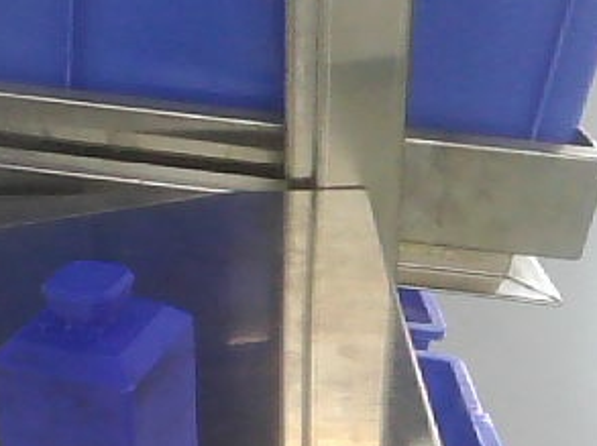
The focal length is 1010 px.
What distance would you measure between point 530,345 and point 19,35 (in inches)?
56.47

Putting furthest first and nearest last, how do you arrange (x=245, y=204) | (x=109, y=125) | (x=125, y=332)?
(x=109, y=125) > (x=245, y=204) > (x=125, y=332)

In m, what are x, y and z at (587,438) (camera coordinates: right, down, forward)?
(0.447, 0.339, 1.629)

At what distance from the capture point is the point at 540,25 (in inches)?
24.69

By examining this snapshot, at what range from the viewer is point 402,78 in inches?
21.90

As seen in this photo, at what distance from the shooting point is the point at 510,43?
0.631 metres

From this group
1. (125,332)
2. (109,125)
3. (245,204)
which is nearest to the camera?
(125,332)

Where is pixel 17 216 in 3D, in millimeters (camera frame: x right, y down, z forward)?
(-156, -4, 548)

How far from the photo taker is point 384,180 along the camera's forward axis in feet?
1.896

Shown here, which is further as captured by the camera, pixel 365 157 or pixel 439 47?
pixel 439 47

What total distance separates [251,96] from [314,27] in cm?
9.6

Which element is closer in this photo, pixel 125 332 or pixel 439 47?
pixel 125 332

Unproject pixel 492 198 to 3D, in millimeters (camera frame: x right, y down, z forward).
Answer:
(118, -15, 643)

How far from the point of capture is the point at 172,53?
620 mm

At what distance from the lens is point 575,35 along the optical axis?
2.076 feet

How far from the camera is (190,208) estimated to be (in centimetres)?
54.2

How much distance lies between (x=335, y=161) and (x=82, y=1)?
18.2 cm

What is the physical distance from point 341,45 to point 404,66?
3.6 cm

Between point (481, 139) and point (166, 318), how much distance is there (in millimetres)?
390

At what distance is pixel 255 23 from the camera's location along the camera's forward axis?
24.17 inches

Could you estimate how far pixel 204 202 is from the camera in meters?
0.551

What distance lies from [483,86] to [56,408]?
1.428ft
